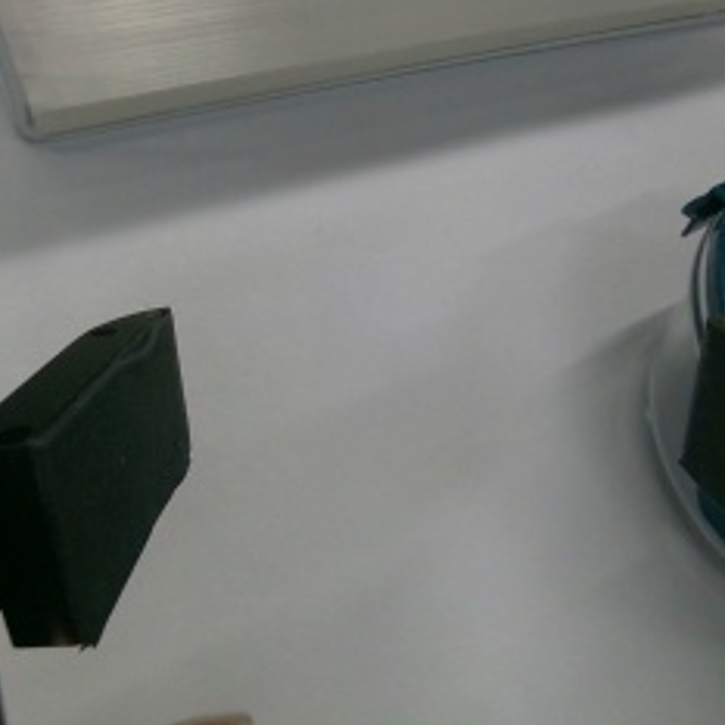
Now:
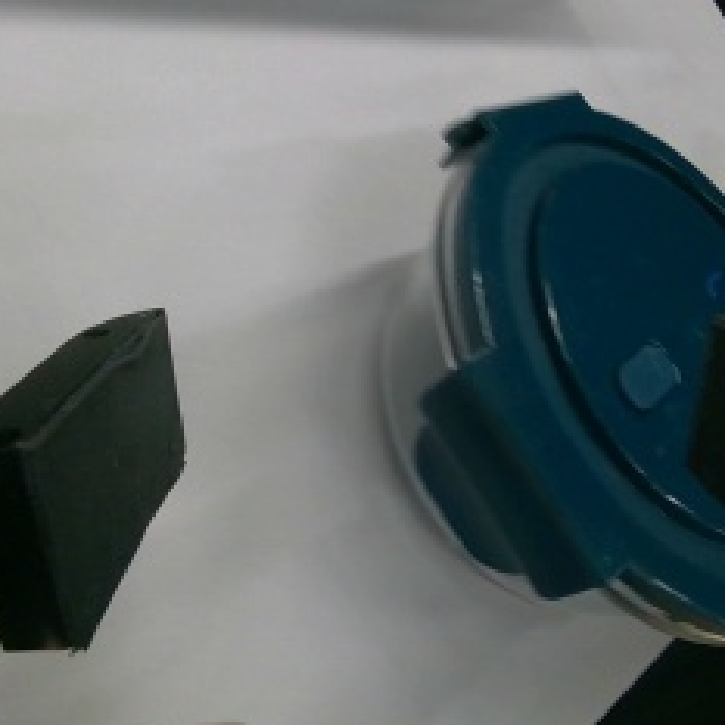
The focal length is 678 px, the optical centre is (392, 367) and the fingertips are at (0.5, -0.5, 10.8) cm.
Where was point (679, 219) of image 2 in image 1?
out of view
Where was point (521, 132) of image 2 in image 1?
out of view
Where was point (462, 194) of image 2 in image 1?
[708, 256]
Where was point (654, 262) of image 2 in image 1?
out of view
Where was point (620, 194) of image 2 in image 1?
out of view
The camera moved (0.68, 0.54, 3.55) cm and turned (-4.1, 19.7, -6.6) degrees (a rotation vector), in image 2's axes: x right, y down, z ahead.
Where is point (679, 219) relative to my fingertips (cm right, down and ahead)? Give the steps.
In image 1: out of view, so can't triangulate
Depth ~ 19.9 cm
Right of the camera = (x - centre x) * depth / focal length = (679 - 392) * 19.9 / 678 = 8.4 cm
Down from the camera = (y - centre y) * depth / focal length = (219 - 367) * 19.9 / 678 = -4.3 cm
Offset = (right, down, depth) - fingertips = (8.4, -4.3, 19.9) - (0.5, -0.5, 10.8) = (7.9, -3.8, 9.1) cm
Would the fingertips close on that exact spot? no
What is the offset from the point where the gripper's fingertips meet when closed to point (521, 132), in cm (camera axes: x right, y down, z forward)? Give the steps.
In image 1: out of view, so can't triangulate
Depth ~ 17.4 cm
Right of the camera = (x - centre x) * depth / focal length = (521 - 392) * 17.4 / 678 = 3.3 cm
Down from the camera = (y - centre y) * depth / focal length = (132 - 367) * 17.4 / 678 = -6.0 cm
Offset = (right, down, depth) - fingertips = (3.3, -6.0, 17.4) - (0.5, -0.5, 10.8) = (2.8, -5.5, 6.6) cm
Would the fingertips close on that exact spot? no
